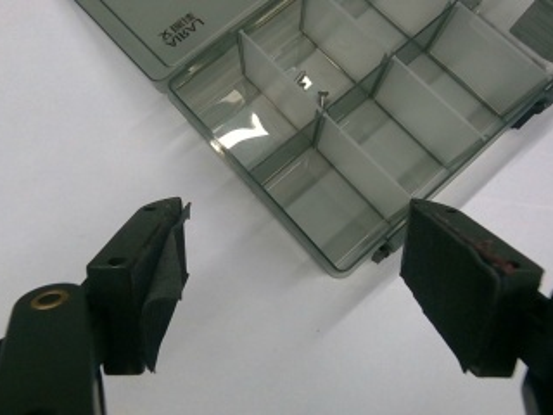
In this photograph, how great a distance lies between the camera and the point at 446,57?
23.2cm

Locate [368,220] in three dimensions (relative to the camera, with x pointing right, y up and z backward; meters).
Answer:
(0.052, -0.007, -0.215)

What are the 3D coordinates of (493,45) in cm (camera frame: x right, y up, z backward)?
(11.4, 8.5, -20.2)

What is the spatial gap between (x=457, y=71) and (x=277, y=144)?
119mm

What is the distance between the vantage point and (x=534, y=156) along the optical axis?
0.750 ft

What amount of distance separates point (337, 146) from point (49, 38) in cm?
20.5

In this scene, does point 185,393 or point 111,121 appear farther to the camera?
point 111,121

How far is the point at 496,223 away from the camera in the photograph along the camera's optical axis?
218 millimetres

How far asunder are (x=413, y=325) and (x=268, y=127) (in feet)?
0.46

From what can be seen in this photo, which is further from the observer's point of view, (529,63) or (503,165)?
(503,165)

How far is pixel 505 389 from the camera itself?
19.7 centimetres

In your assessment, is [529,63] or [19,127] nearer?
[529,63]

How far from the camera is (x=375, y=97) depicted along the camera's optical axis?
0.754 ft

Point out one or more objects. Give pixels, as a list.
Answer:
- small screw (322, 97)

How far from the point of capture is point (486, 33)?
0.20 meters

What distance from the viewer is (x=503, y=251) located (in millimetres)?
63

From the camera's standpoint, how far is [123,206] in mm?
215

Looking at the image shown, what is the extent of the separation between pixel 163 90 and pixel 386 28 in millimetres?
148
